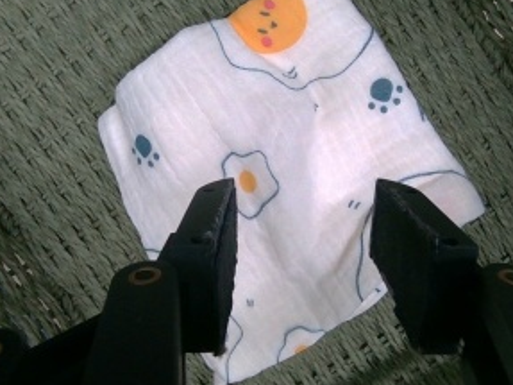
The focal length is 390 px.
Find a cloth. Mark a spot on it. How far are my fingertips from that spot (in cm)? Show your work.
Where the fingertips would meet: pixel (304, 212), depth ≈ 11.4 cm
Cloth: pixel (270, 102), depth ≈ 17.3 cm
Forward = object depth - fingertip depth = 17.3 - 11.4 = 5.9 cm
Right of the fingertips ≈ -1.0 cm
Down from the fingertips ≈ -4.5 cm
Straight-line distance = √(forward² + right² + down²) = √(5.9² + (-1.0)² + (-4.5)²) = 7.5 cm
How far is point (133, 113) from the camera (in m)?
0.183
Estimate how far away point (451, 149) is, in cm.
19.2
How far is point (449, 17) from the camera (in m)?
0.184
